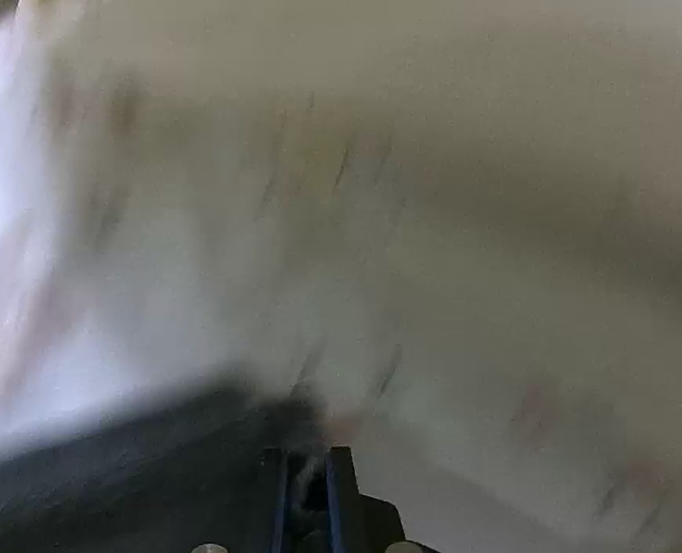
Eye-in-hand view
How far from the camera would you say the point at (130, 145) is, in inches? The point at (130, 145) sits about 7.0in away.
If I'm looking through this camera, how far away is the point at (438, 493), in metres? 0.130m or so.
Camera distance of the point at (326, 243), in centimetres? 16.7cm from the camera.
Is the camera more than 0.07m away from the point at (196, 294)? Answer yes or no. yes
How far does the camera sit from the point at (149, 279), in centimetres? I'd say 15.0cm.
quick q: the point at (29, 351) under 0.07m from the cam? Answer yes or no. no
